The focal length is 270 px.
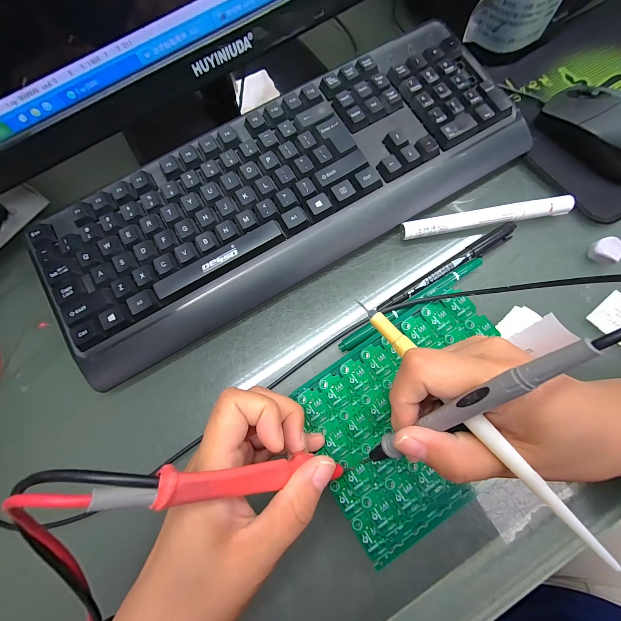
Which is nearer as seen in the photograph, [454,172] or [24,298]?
[454,172]

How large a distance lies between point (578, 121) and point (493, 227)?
0.389 feet

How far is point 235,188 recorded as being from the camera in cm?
23.1

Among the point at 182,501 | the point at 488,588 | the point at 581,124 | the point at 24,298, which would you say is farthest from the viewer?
the point at 24,298

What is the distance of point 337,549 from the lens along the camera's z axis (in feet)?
0.62

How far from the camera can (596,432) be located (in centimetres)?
12.0

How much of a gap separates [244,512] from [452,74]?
0.37 m

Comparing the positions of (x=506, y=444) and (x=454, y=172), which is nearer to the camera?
(x=506, y=444)

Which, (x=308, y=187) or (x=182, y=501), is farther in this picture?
(x=308, y=187)

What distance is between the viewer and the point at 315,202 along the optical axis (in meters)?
0.23

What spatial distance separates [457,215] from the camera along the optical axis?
0.23 meters

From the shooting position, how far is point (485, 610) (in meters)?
0.17

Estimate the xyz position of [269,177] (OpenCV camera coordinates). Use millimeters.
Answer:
(-35, -114, 232)

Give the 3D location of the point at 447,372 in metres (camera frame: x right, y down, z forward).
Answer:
(0.062, 0.028, 0.123)

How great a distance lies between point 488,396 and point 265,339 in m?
0.17

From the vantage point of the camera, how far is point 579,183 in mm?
246

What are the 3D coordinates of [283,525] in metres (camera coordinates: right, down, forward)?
(-0.013, 0.101, 0.126)

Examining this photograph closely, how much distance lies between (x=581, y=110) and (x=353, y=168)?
0.21 metres

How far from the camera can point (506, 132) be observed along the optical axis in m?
0.25

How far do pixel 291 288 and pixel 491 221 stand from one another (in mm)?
183

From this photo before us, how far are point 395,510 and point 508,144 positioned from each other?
323 millimetres

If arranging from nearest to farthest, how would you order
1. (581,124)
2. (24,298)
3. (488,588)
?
(488,588), (581,124), (24,298)

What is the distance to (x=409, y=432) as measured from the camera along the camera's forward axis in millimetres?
134
